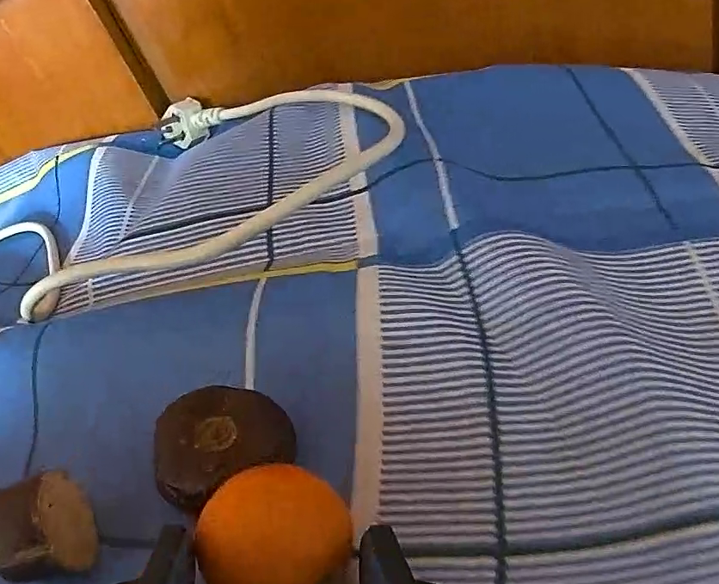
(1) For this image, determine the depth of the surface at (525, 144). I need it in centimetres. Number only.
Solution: 22.7
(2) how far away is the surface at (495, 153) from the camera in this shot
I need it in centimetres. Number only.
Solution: 22.5
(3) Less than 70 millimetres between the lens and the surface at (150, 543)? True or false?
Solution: False
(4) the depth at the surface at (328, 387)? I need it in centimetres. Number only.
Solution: 16.0
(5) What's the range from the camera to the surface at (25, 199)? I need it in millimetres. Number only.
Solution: 329
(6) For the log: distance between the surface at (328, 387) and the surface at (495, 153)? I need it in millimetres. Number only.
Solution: 133
